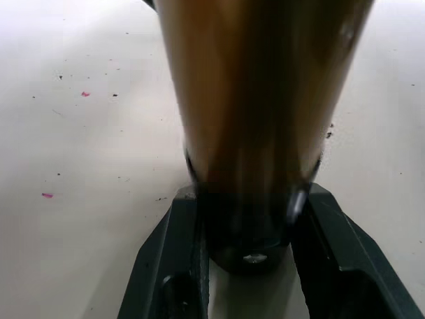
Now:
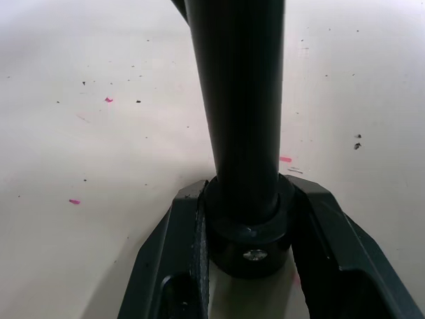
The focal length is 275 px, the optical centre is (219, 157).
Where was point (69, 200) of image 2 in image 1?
[42, 194]
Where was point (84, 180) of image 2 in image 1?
[58, 173]
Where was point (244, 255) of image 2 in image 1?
on the gripper
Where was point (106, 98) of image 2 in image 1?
[83, 93]
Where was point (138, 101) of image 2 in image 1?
[115, 95]
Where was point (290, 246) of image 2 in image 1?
on the gripper
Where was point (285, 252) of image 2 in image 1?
on the gripper
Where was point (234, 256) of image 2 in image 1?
on the gripper
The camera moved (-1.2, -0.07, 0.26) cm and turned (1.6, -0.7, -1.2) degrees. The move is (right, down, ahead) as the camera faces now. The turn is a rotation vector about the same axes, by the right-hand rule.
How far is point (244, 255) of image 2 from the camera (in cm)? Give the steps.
Match in image 1: it moves with the camera, so can't triangulate
Estimated depth ≈ 7.3 cm
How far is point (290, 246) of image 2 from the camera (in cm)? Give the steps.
Match in image 1: it moves with the camera, so can't triangulate
Estimated depth ≈ 8.4 cm
